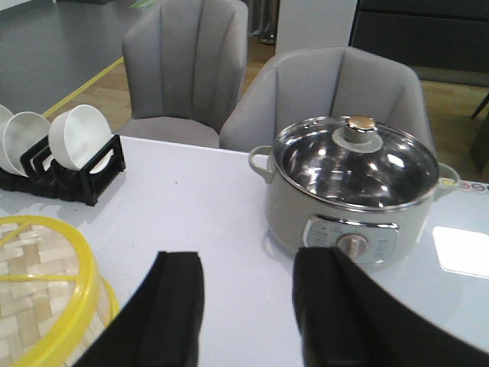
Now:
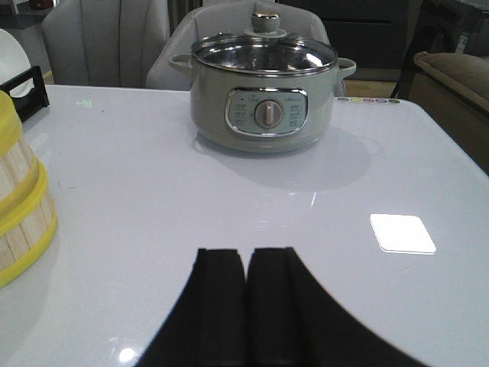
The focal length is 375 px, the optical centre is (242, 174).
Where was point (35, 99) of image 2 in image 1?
[113, 166]
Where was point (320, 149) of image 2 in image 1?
[404, 266]
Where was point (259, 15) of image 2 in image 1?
[352, 125]
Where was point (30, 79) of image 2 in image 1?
[110, 151]
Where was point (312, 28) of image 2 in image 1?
[406, 89]
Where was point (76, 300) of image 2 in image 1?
out of view
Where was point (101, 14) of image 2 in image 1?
[179, 31]
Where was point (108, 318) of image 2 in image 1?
out of view
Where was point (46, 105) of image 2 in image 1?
[123, 169]
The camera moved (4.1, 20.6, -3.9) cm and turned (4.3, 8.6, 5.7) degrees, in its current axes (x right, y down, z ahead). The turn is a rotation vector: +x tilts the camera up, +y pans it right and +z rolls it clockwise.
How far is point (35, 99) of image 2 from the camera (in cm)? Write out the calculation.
In image 1: (113, 166)
Lens distortion: small
Without the rotation = (113, 166) rotated by (-4.3, -8.6, -5.7) degrees = (47, 211)
Shift in y = 211 - 99 = 112 px
Pixels from centre = 211 - 174 = 37 px
Depth = (focal length × move down - pixels from centre × move ahead) / shift = (375 × 20.6 - 37 × (-3.9)) / 112 = (7725 - (-144.3)) / 112 = 7869.3 / 112 = 70.3 cm
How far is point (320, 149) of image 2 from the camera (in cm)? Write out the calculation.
In image 1: (404, 266)
Lens distortion: small
Without the rotation = (404, 266) rotated by (-4.3, -8.6, -5.7) degrees = (353, 277)
Shift in y = 277 - 149 = 128 px
Pixels from centre = 277 - 174 = 103 px
Depth = (focal length × move down - pixels from centre × move ahead) / shift = (375 × 20.6 - 103 × (-3.9)) / 128 = (7725 - (-401.7)) / 128 = 8126.7 / 128 = 63.5 cm
